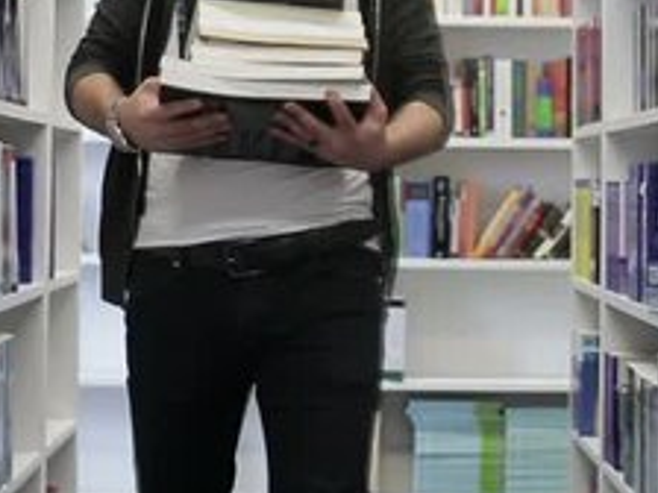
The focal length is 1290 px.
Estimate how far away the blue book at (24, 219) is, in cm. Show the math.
Edges: (24, 154), (27, 283)
True size ≈ 27.2 cm
Size in the image = √((27 − 24)² + (283 − 154)²) = 129 px
Depth = focal length × true size ÷ size in the image = 1290 × 27.2 ÷ 129 = 272.0 cm
